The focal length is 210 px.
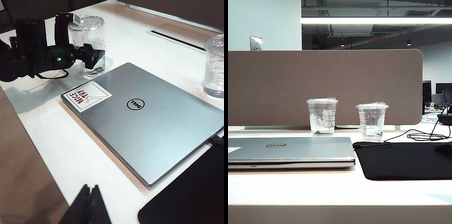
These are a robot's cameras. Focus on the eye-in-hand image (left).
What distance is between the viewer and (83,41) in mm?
550

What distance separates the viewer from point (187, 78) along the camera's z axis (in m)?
0.569

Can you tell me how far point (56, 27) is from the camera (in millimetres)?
525

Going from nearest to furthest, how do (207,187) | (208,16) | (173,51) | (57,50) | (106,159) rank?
(207,187) → (106,159) → (57,50) → (173,51) → (208,16)

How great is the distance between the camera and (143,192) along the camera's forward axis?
0.345 metres

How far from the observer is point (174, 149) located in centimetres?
38.0

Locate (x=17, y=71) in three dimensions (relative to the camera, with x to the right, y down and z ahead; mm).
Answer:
(-200, -85, 449)

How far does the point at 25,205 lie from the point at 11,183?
7.07 inches

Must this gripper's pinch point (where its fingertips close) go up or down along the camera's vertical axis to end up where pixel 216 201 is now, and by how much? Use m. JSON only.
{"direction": "down", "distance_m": 0.096}

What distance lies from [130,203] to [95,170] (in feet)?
0.284

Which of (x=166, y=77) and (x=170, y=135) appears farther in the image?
(x=166, y=77)

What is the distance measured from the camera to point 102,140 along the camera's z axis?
16.56 inches

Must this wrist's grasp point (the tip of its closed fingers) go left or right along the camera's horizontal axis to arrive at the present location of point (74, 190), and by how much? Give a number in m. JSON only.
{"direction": "left", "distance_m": 0.055}

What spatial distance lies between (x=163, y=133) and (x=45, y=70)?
0.306 metres

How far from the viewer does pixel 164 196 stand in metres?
0.330

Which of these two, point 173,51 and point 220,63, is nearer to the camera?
point 220,63

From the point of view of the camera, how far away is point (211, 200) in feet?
1.045

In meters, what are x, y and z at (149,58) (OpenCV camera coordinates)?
(0.120, -0.169, 0.671)

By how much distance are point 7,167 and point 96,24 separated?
3.621 feet

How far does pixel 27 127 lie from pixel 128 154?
25.5 cm

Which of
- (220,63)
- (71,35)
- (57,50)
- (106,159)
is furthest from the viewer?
(71,35)

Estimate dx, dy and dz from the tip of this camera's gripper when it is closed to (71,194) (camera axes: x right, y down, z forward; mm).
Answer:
(-59, 101, 259)

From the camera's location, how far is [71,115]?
1.656 ft

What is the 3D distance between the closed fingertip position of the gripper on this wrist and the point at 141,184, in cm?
27.9

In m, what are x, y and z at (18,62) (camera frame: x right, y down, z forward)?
(-0.195, -0.103, 0.444)

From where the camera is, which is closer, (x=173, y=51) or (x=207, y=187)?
(x=207, y=187)

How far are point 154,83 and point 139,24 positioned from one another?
46.6 cm
